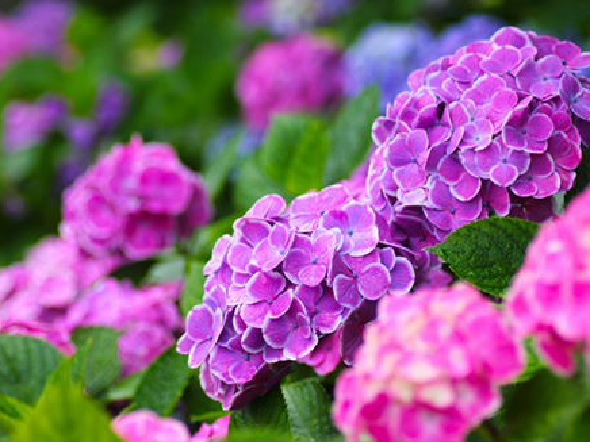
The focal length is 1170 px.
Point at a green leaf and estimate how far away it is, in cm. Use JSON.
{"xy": [487, 252], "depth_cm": 73.7}
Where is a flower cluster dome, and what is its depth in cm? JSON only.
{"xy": [288, 291], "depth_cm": 76.3}
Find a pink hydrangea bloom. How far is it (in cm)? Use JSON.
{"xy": [426, 375], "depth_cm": 57.9}
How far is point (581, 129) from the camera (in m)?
0.803
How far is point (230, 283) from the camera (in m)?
0.789
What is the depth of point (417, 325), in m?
0.598
